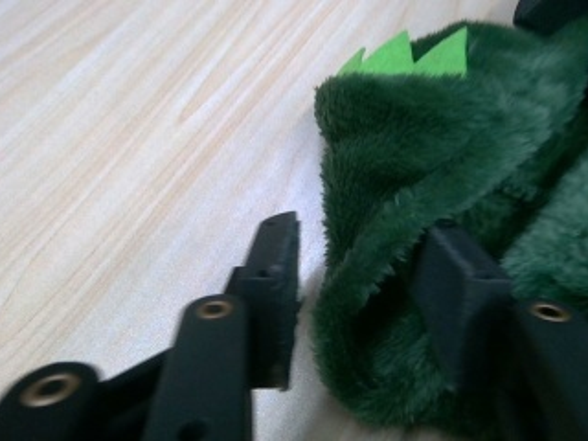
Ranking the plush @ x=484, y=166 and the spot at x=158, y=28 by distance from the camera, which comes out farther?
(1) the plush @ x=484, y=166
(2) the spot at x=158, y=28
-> (2)
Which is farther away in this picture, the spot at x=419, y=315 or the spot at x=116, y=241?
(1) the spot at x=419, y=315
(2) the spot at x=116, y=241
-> (2)
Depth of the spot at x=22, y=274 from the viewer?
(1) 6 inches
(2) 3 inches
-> (1)
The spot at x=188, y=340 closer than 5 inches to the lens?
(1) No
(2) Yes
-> (2)
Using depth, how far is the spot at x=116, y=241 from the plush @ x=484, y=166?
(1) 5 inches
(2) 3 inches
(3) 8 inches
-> (1)
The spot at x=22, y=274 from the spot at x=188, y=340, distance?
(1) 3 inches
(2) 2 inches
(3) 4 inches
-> (3)
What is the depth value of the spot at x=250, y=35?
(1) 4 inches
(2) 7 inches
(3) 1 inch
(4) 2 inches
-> (2)
